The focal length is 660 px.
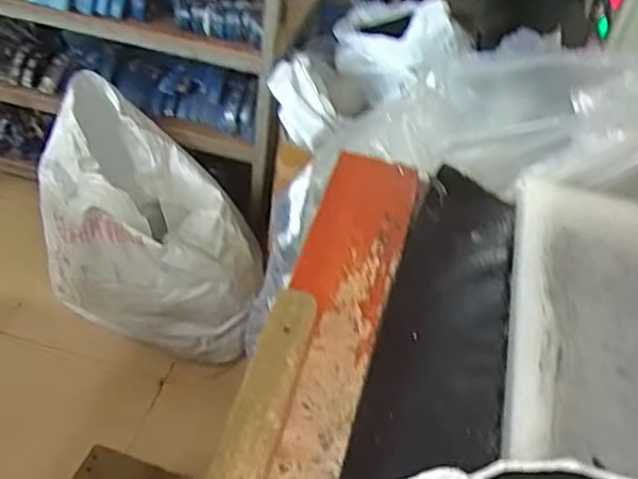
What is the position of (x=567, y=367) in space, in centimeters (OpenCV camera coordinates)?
(24.3, 12.5, 64.3)

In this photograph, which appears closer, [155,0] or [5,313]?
[155,0]

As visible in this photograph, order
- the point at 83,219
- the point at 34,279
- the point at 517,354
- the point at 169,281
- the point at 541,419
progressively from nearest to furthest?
the point at 541,419 → the point at 517,354 → the point at 83,219 → the point at 169,281 → the point at 34,279

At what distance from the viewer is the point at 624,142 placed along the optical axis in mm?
830

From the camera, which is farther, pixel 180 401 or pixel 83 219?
pixel 180 401

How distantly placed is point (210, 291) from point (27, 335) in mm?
515

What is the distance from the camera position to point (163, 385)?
5.400ft

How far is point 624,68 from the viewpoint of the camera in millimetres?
817

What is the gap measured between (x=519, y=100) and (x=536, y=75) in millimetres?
59

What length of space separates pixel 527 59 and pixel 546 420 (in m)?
0.672

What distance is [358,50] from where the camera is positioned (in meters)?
1.688

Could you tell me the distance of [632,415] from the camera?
60.5 cm

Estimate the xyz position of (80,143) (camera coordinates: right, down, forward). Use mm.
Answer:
(-554, -223, 1526)

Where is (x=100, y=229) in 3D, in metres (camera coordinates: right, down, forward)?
(-0.477, -0.022, 1.436)

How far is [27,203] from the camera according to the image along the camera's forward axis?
185.1 cm

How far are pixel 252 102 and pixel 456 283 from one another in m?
1.101

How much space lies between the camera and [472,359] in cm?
67.3

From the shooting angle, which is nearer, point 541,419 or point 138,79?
point 541,419

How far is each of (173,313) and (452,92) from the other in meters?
0.870

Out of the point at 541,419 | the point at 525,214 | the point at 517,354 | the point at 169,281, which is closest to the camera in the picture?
the point at 541,419

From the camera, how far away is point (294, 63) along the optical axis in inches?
60.69

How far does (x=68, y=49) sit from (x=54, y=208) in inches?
16.89

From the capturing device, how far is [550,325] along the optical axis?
0.671 metres
